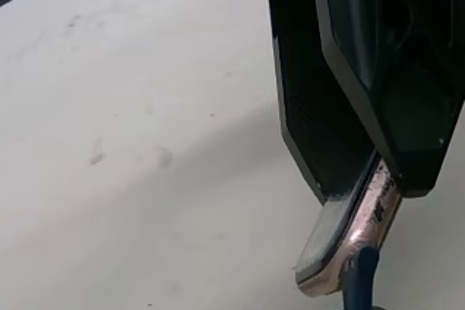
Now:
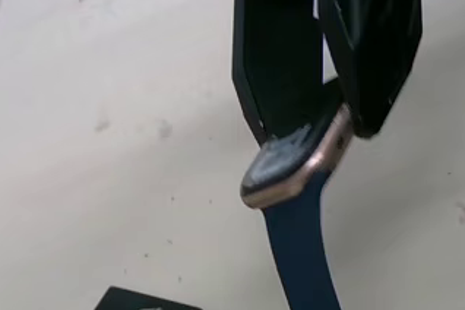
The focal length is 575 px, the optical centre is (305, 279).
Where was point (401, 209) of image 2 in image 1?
[448, 234]
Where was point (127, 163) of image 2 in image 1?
[125, 197]
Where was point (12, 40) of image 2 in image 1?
[1, 73]
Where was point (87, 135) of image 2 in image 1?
[80, 169]
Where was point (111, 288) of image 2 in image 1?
out of view
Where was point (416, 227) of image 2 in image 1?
out of view
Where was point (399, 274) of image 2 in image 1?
out of view
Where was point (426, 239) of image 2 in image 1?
out of view
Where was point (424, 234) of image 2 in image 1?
out of view
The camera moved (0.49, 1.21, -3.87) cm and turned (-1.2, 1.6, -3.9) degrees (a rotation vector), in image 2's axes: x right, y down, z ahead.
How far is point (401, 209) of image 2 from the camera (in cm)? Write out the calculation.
Match in image 1: (448, 234)
Lens distortion: small
With the camera's turn undone = (448, 234) rotated by (1.2, -1.6, 3.9) degrees = (434, 231)
Shift in x = 434 − 401 = 33 px
Pixels from centre = 434 − 305 = 129 px
Depth = (focal length × move right − pixels from centre × move ahead) ÷ shift = (575 × 0.49 − 129 × (-3.87)) ÷ 33 = (281.75 − (-499.23)) ÷ 33 = 780.98 ÷ 33 = 23.7 cm
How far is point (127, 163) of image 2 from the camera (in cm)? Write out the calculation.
Match in image 1: (125, 197)
Lens distortion: small
With the camera's turn undone = (125, 197) rotated by (1.2, -1.6, 3.9) degrees = (113, 171)
Shift in x = 113 − 127 = -14 px
Pixels from centre = 113 − 305 = -192 px
Depth = (focal length × move right − pixels from centre × move ahead) ÷ shift = (575 × 0.49 − (-192) × (-3.87)) ÷ (-14) = (281.75 − 743.04) ÷ (-14) = -461.29 ÷ (-14) = 32.9 cm
